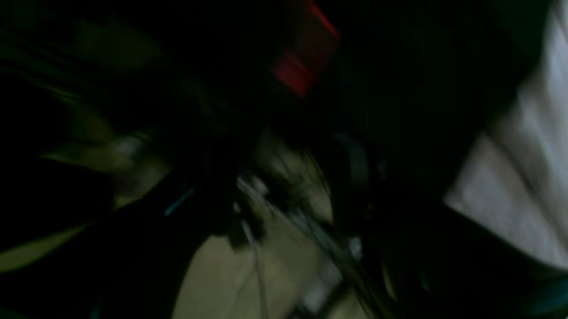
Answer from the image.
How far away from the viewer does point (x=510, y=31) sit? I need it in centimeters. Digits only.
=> 18.5
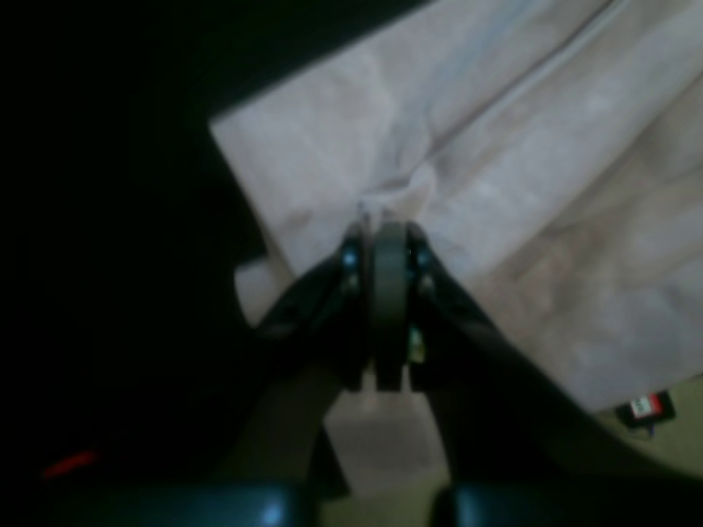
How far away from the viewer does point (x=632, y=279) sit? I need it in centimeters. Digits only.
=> 15.2
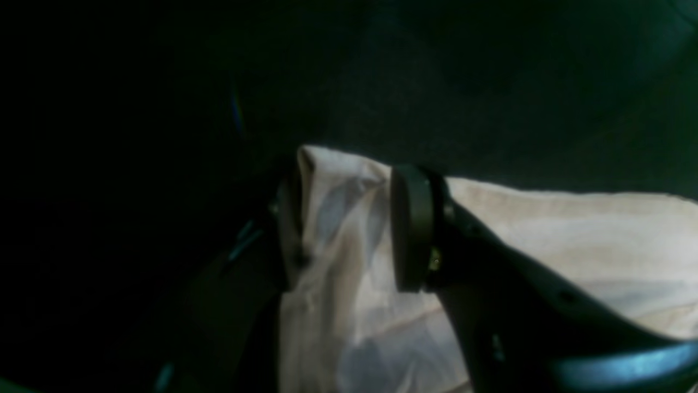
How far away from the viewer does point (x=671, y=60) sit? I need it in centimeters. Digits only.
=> 18.6
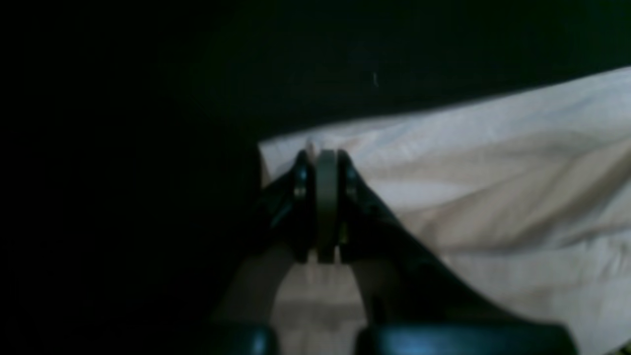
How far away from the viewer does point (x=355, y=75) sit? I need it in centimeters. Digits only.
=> 17.5
